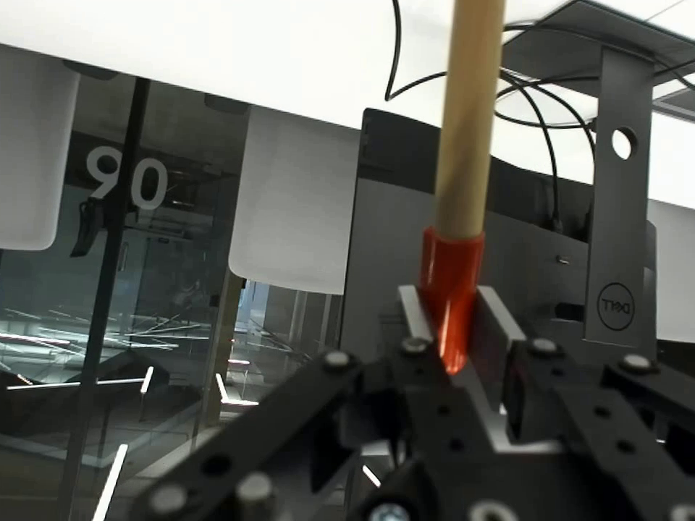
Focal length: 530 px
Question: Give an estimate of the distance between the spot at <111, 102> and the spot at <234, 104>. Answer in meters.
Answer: Roughly 3.20 m in a straight line.

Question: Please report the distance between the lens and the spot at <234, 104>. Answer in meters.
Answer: It's about 1.21 m away.

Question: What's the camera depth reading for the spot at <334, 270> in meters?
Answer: I'd say 1.53 m.

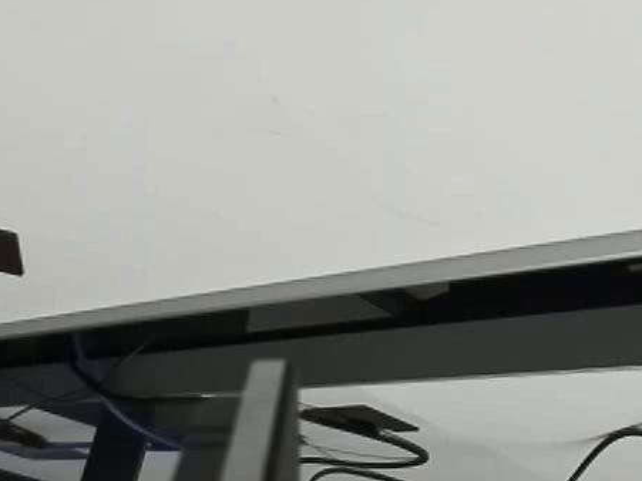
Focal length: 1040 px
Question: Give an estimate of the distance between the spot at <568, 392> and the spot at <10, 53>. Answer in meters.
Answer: Roughly 0.46 m in a straight line.

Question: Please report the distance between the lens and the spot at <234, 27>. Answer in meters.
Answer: It's about 0.39 m away.

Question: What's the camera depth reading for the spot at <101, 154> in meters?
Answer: I'd say 0.51 m.

